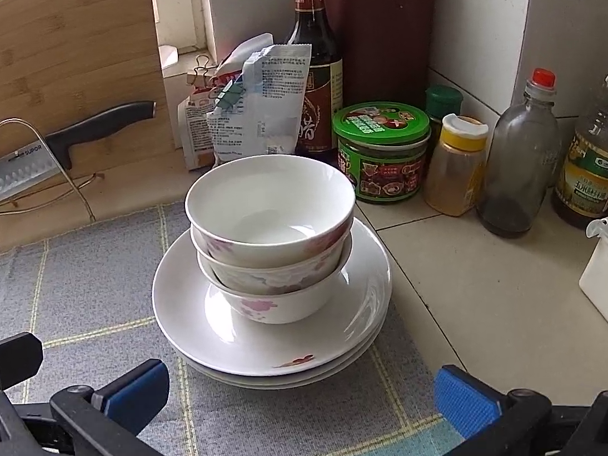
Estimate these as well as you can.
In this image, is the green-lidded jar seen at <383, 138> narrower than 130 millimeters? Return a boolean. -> true
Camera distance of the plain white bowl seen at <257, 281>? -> roughly 245 millimeters
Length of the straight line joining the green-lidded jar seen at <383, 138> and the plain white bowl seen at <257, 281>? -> roughly 212 millimeters
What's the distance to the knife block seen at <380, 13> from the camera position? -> roughly 378 millimeters
